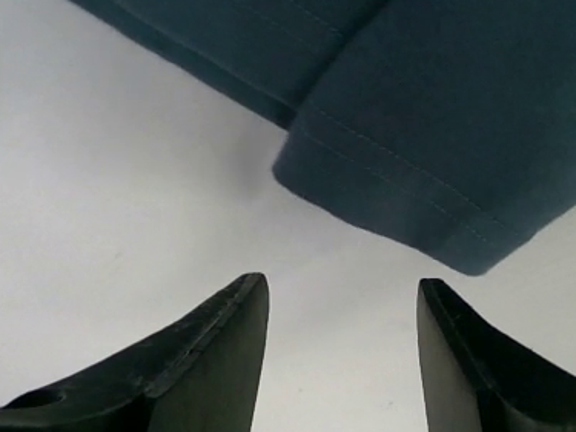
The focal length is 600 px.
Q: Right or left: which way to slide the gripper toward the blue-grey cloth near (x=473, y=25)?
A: right
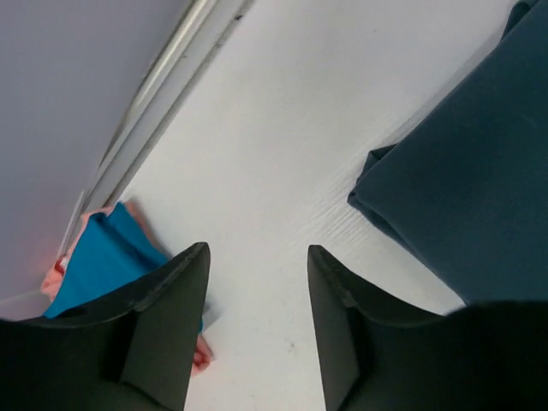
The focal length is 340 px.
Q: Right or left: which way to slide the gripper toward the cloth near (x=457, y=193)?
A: right
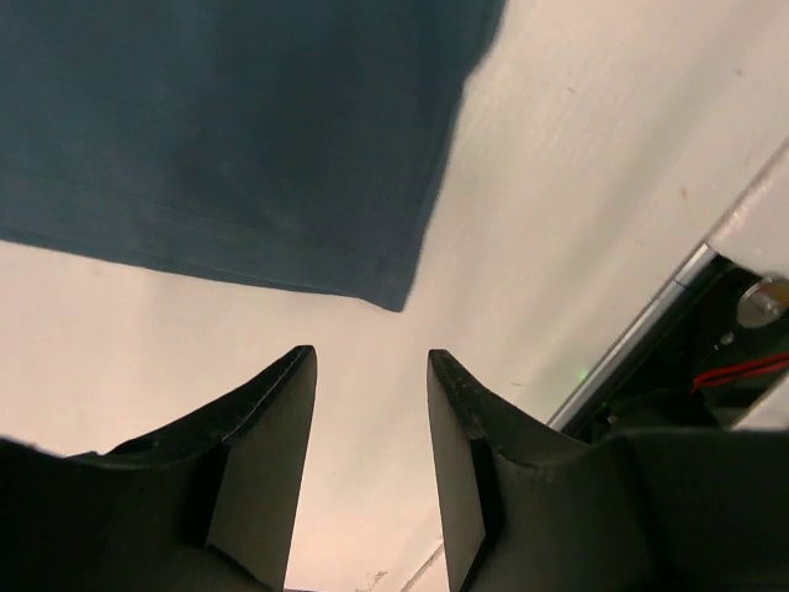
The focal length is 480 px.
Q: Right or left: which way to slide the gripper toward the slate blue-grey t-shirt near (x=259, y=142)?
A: left
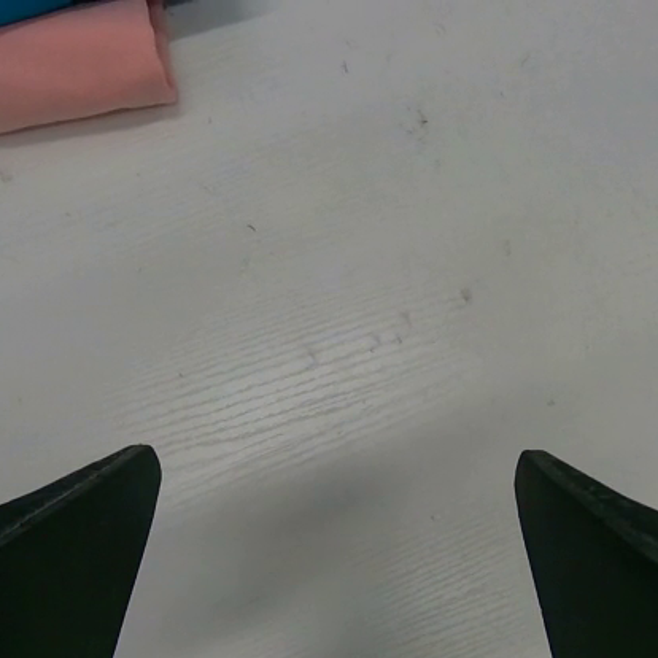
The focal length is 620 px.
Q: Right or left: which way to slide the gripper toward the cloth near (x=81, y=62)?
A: left
